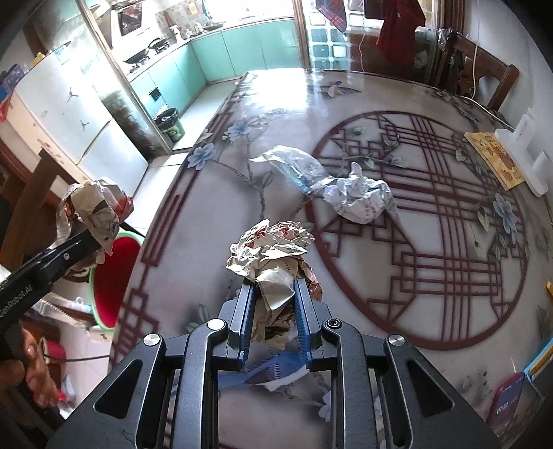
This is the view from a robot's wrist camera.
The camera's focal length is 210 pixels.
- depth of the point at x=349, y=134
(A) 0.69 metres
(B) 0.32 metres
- B
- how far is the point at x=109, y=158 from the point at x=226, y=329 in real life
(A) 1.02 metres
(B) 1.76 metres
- B
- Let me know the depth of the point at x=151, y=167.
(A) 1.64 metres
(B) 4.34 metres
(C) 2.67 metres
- A
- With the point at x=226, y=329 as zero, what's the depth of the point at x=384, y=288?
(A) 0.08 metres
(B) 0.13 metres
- B
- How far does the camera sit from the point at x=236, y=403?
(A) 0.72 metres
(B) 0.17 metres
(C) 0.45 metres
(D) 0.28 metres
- B
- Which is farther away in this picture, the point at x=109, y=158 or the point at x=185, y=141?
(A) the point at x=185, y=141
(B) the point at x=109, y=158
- A
